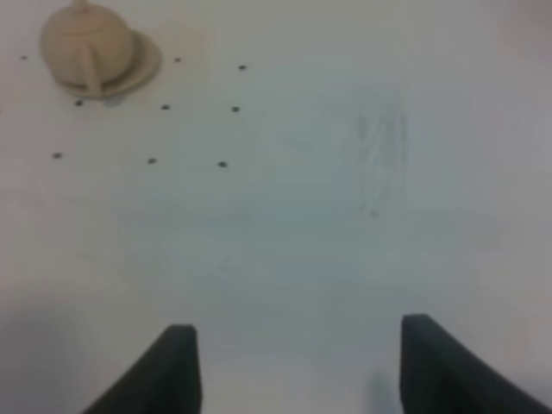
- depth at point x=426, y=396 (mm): 101
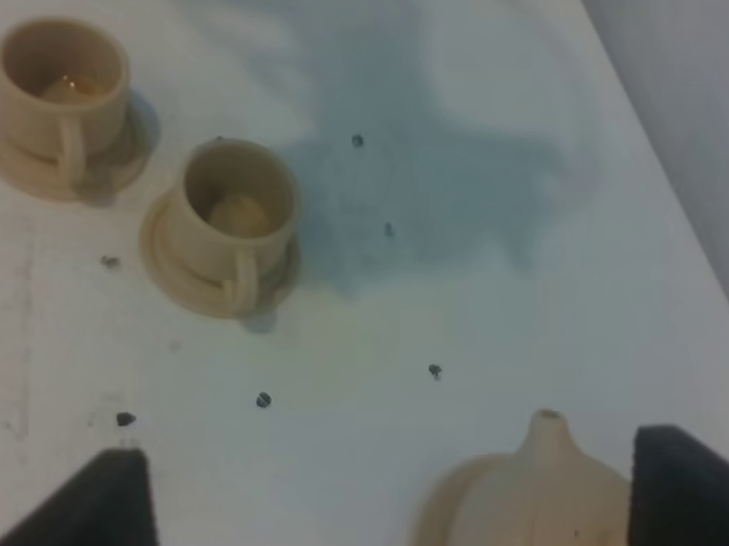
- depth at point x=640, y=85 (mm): 578
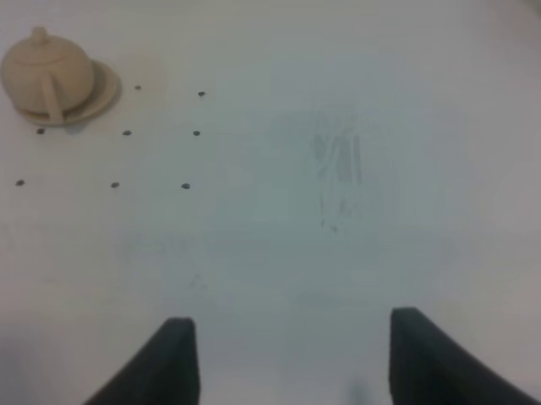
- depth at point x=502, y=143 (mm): 507
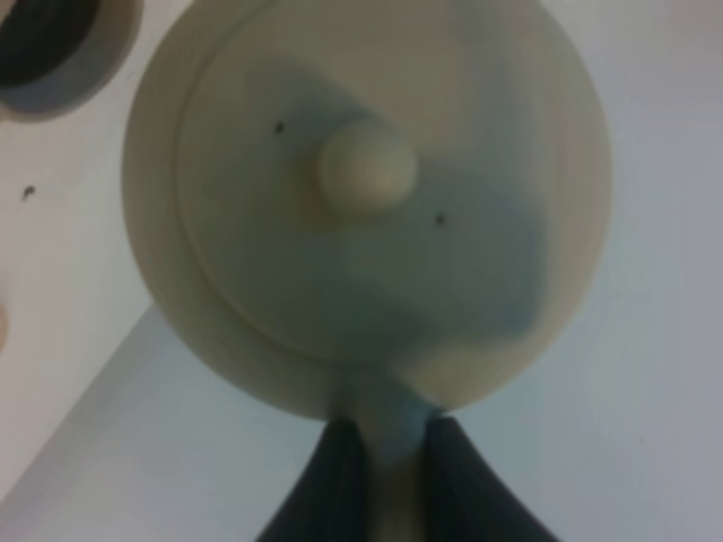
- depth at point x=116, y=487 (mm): 539
